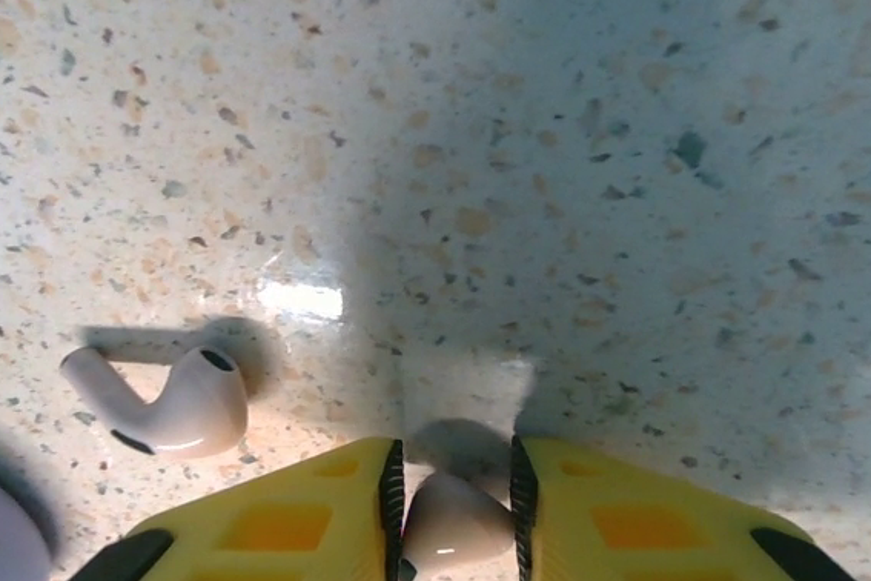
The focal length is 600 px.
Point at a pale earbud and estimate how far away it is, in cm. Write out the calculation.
Location: (197, 417)
Opposite edges: (86, 402), (246, 402)
Size in the image = 246 - 86 = 160 px
True size ≈ 2.5 cm
Depth = focal length · true size / size in the image = 600 · 2.5 / 160 = 9.4 cm
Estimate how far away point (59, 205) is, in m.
0.09
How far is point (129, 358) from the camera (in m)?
0.10
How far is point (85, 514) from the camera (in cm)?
12.2
